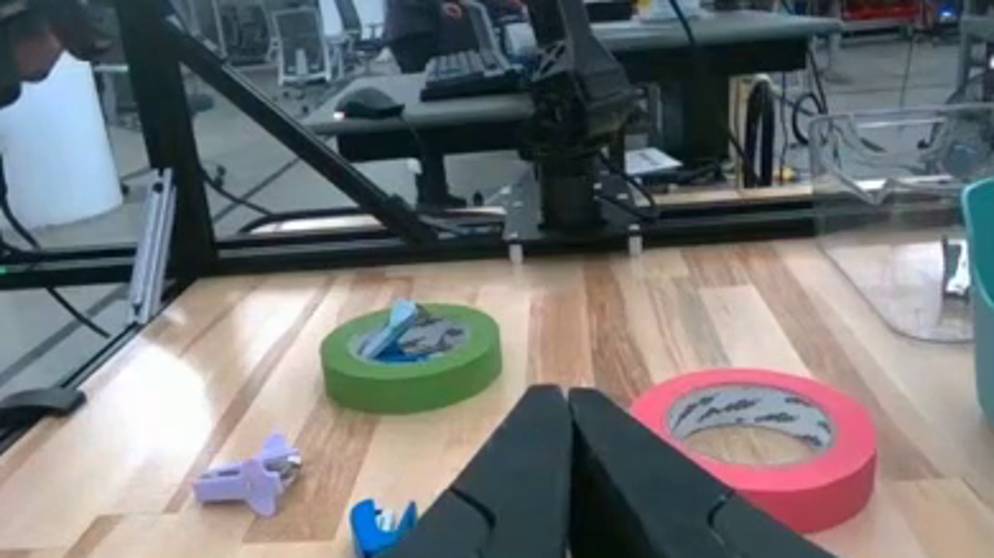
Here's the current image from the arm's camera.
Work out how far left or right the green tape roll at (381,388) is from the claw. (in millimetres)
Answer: 78 mm left
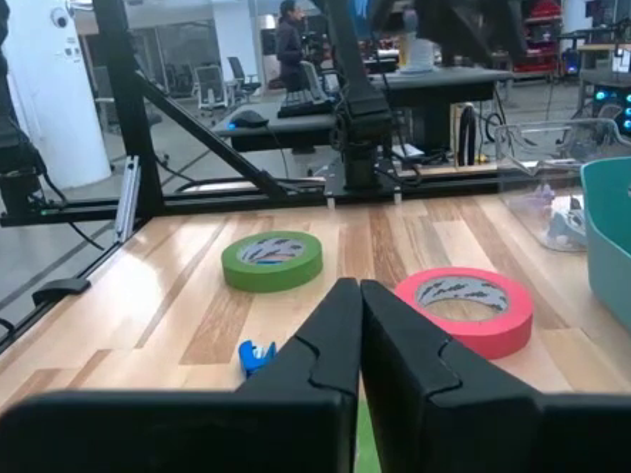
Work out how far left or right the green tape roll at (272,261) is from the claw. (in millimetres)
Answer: 61 mm left
